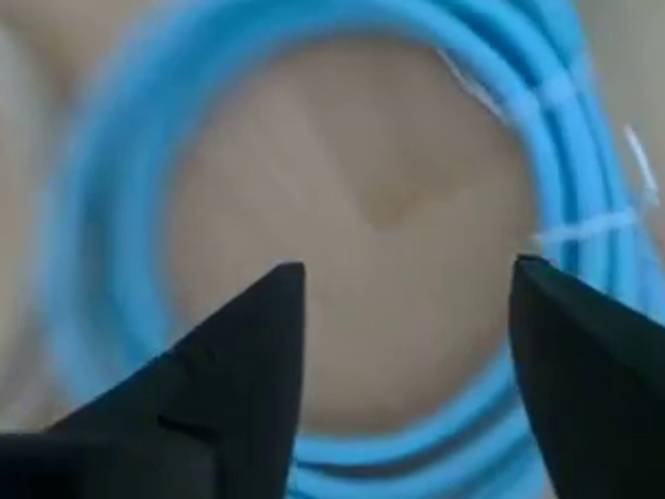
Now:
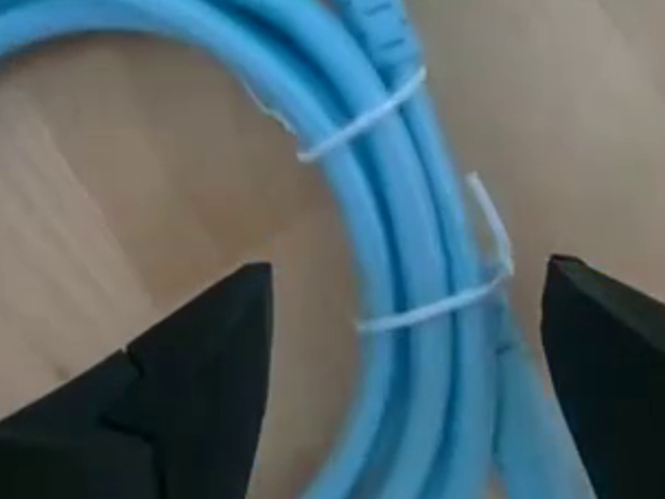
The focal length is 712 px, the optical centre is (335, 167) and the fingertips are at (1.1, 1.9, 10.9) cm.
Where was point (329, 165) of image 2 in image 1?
[524, 124]
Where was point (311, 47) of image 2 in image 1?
[513, 43]
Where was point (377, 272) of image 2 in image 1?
[553, 200]
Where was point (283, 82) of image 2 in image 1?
[492, 66]
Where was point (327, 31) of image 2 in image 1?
[525, 32]
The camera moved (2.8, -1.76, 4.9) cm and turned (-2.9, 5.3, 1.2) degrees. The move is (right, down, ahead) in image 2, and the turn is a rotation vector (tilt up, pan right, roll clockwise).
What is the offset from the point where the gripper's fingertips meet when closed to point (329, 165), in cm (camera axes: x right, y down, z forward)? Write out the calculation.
Match in image 1: (524, 124)
Lens distortion: small
With the camera's turn undone = (524, 124) rotated by (2.9, -5.3, -1.2) degrees = (454, 86)
Parallax in x = 454 - 329 = 125 px
Pixels from centre = 454 - 335 = 119 px
Depth = (focal length × move right - pixels from centre × move ahead) / parallax = (712 × 2.8 - 119 × 4.9) / 125 = (1993.6 - 583.1) / 125 = 1410.5 / 125 = 11.3 cm
Right of the camera = (x - centre x) × depth / focal length = (329 - 335) × 11.3 / 712 = -0.1 cm
Down from the camera = (y - centre y) × depth / focal length = (165 - 167) × 11.3 / 712 = 0.0 cm
Offset = (right, down, depth) - fingertips = (-0.1, 0.0, 11.3) - (1.1, 1.9, 10.9) = (-1.2, -1.9, 0.4) cm
Between the fingers? maybe
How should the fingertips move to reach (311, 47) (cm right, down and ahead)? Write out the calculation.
Match in image 1: (513, 43)
Lens distortion: small
With the camera's turn undone = (513, 43) rotated by (2.9, -5.3, -1.2) degrees = (443, 5)
Parallax in x = 443 - 311 = 132 px
Pixels from centre = 443 - 335 = 108 px
Depth = (focal length × move right - pixels from centre × move ahead) / parallax = (712 × 2.8 - 108 × 4.9) / 132 = (1993.6 - 529.2) / 132 = 1464.4 / 132 = 11.1 cm
Right of the camera = (x - centre x) × depth / focal length = (311 - 335) × 11.1 / 712 = -0.4 cm
Down from the camera = (y - centre y) × depth / focal length = (47 - 167) × 11.1 / 712 = -1.9 cm
Offset = (right, down, depth) - fingertips = (-0.4, -1.9, 11.1) - (1.1, 1.9, 10.9) = (-1.5, -3.8, 0.2) cm
Between the fingers? no
